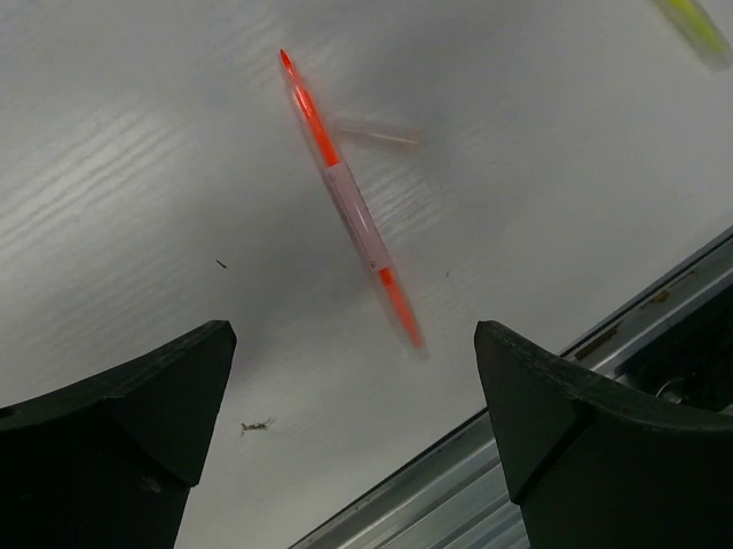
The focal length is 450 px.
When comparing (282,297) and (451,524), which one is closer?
(282,297)

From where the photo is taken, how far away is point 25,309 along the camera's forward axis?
16.9 cm

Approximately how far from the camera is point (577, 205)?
21.8cm

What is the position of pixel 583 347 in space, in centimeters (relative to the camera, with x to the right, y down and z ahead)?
(11.7, 3.6, 24.3)

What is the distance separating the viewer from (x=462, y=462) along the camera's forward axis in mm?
243

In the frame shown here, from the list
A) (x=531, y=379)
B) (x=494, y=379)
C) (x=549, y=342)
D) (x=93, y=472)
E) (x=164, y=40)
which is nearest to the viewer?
(x=93, y=472)

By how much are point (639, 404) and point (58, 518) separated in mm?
99

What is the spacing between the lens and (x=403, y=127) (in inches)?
7.30

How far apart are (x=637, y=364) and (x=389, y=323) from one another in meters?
0.150

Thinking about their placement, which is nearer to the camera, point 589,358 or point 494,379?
point 494,379

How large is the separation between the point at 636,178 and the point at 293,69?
0.173 metres

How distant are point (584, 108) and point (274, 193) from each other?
14.6cm

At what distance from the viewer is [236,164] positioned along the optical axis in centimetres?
17.3

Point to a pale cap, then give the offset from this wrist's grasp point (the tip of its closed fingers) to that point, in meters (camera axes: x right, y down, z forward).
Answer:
[378, 134], offset (0.009, -0.076, 0.034)

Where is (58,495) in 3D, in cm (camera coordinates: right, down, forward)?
(-4.8, 3.3, 6.8)

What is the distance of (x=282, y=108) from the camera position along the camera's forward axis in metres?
0.171

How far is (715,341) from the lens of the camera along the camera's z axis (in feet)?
0.848

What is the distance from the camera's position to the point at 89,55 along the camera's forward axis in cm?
15.1
